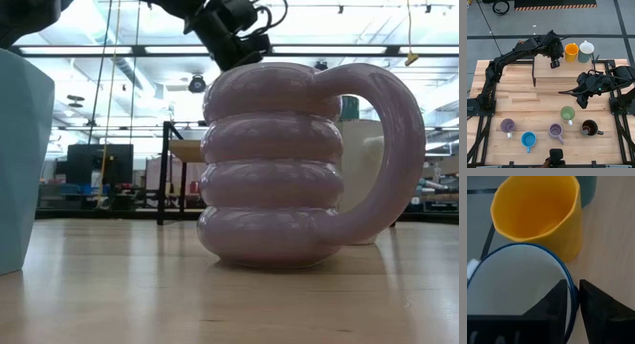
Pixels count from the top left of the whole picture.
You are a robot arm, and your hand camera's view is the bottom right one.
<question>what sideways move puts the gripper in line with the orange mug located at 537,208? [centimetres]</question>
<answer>left: 4.1 centimetres</answer>
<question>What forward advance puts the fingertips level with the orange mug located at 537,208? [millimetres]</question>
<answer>105 millimetres</answer>
